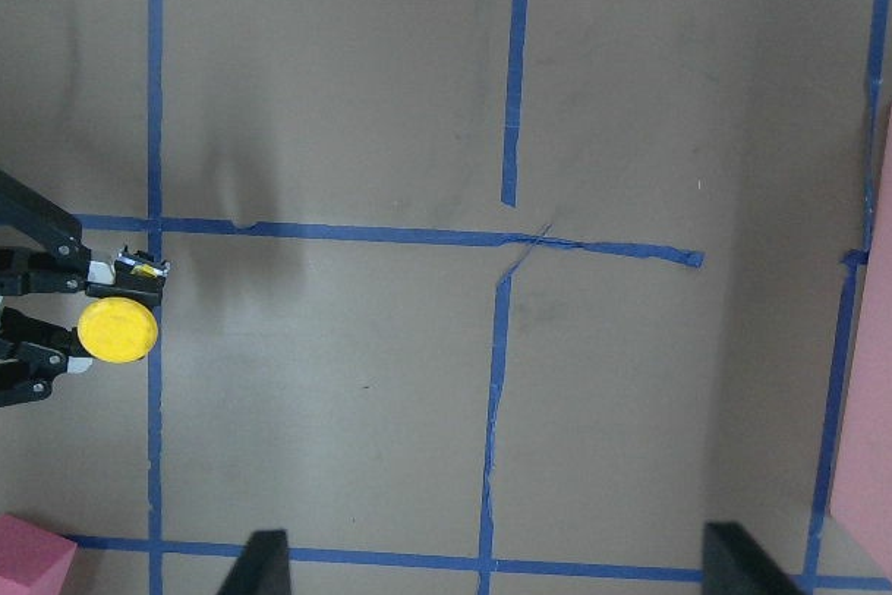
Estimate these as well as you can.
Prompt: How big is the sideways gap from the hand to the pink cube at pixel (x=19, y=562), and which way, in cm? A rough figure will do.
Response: 30 cm left

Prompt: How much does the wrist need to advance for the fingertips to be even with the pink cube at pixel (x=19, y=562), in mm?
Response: ~286 mm

